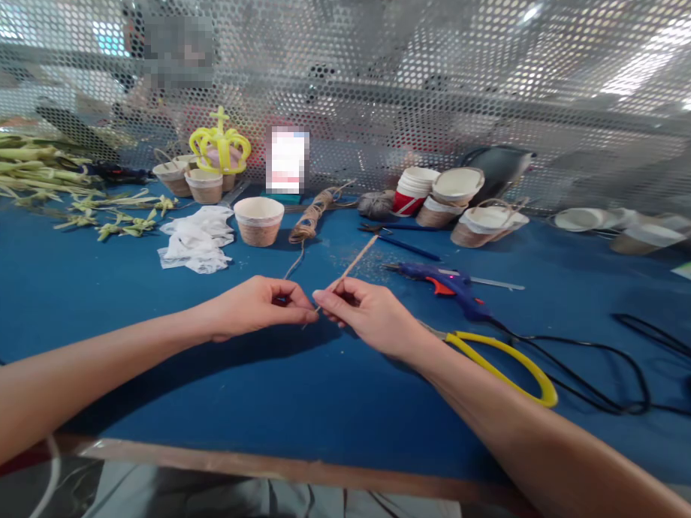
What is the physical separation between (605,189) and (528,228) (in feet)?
0.73

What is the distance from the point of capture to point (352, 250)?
0.41 metres

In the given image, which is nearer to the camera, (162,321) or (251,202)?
(162,321)

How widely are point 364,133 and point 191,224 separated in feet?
1.31

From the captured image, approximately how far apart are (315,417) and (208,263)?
0.26 meters

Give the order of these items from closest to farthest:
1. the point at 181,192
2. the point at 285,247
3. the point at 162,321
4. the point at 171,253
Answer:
1. the point at 162,321
2. the point at 171,253
3. the point at 285,247
4. the point at 181,192

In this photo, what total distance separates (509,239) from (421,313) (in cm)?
34.9

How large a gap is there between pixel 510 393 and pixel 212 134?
0.59 meters

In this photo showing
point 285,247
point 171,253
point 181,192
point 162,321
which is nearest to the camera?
point 162,321

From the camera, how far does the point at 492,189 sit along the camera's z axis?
52.2 centimetres

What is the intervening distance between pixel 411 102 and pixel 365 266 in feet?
1.27

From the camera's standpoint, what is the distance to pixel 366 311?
221 millimetres

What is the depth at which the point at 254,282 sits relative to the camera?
0.699 feet

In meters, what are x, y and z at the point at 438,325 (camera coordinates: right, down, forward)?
(0.107, 0.105, 0.325)

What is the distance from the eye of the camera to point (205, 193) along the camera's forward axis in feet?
1.35

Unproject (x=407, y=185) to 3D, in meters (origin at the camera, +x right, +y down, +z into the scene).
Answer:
(0.115, -0.190, 0.492)

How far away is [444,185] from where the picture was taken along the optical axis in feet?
1.53

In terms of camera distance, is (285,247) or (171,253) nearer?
(171,253)

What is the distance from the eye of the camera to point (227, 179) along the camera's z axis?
1.545 feet

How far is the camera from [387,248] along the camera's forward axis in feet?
1.45

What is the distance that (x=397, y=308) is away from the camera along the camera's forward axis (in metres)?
0.22

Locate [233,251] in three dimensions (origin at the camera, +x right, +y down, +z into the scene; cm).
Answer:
(-17.6, -1.5, 34.7)
